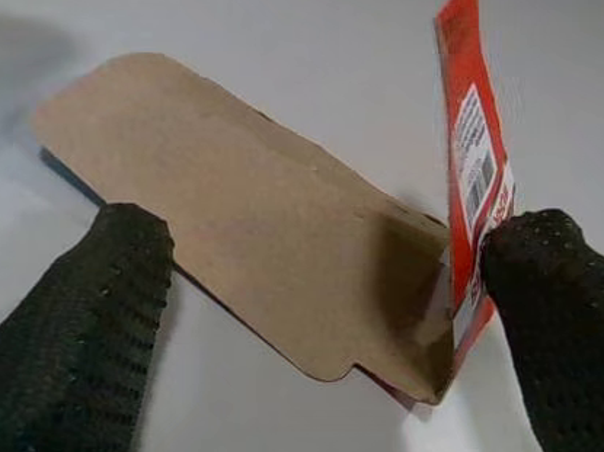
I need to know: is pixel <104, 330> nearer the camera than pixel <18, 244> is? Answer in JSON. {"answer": true}
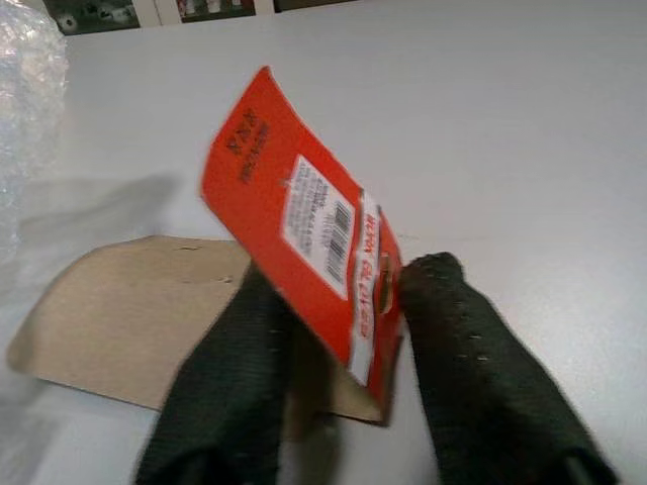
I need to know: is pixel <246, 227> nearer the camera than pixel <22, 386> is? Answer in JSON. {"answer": true}
